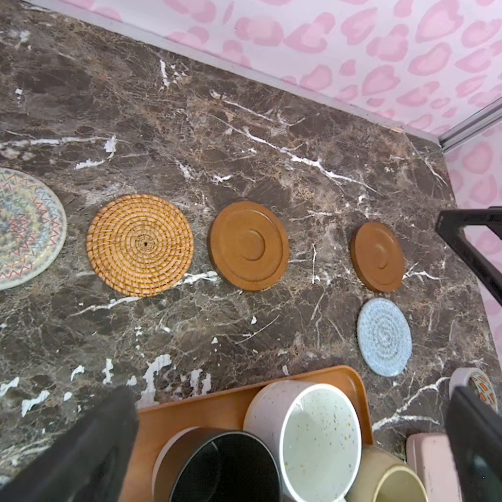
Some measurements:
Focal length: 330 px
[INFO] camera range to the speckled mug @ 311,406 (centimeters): 35.0
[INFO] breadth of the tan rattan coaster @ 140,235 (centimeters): 10.7
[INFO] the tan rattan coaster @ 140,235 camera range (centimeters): 35.5
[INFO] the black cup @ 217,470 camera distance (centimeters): 31.5
